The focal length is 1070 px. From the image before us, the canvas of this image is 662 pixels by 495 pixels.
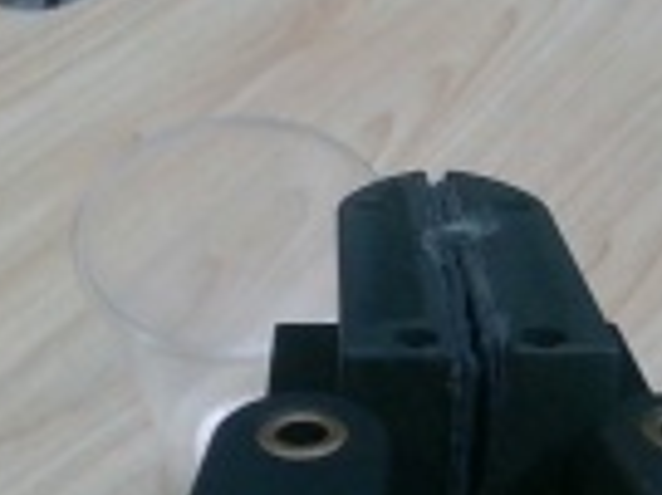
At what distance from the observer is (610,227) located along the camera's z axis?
1.189 feet

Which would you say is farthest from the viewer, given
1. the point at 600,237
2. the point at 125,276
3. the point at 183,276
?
the point at 600,237

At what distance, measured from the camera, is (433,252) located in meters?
0.10

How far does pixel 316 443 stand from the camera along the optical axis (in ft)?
0.25

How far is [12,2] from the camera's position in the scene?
0.45 metres

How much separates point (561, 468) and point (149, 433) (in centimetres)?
23.9

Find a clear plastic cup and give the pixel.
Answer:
(213, 252)

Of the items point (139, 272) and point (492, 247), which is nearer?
point (492, 247)

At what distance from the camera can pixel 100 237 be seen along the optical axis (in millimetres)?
242

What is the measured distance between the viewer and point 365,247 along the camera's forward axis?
102 mm

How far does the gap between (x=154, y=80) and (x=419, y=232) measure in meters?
0.32

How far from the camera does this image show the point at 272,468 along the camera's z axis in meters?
0.07

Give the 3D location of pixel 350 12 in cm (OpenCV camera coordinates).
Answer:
(0.8, -9.7, 43.8)

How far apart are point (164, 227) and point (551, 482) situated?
7.38 inches

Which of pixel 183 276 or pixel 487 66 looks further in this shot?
pixel 487 66

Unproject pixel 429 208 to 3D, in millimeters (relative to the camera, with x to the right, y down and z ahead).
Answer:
(11, -4, 118)

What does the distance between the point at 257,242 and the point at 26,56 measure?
0.616 ft

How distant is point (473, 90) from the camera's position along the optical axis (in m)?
0.41
